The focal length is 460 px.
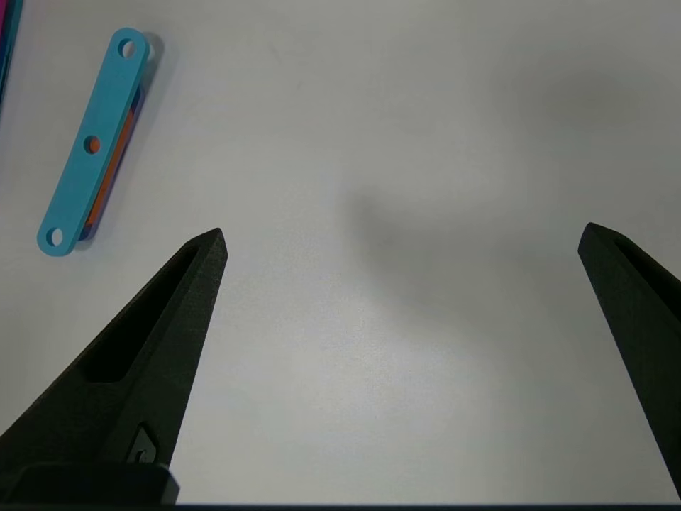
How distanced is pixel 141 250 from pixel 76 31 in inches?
4.76

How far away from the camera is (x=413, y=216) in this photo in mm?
210

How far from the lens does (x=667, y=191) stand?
186 millimetres

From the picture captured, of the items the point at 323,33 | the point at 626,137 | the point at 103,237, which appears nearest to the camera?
the point at 626,137

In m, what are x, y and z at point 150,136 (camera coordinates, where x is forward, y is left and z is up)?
(0.241, 0.096, 0.060)

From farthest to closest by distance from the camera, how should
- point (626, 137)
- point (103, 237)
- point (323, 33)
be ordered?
point (103, 237) → point (323, 33) → point (626, 137)

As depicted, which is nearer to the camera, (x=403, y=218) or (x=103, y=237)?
(x=403, y=218)

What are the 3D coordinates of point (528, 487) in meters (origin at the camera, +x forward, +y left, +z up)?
(0.197, -0.083, -0.103)

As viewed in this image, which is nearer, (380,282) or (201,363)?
(380,282)

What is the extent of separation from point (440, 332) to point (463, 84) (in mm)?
112

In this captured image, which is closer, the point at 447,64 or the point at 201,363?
the point at 447,64

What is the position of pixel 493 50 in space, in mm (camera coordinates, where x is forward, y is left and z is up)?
(203, -69, 92)

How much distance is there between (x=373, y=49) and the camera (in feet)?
0.71

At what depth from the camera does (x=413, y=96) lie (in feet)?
0.69

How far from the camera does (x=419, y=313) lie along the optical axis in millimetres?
209

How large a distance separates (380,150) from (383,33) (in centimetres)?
5.5

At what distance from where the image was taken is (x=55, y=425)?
2.76 inches

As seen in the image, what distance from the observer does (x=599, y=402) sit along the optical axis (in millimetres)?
191

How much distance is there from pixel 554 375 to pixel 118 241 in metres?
0.22

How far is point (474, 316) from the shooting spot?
0.668 ft

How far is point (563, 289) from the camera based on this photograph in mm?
195

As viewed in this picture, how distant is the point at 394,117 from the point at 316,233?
65mm

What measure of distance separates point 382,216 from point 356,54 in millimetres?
77
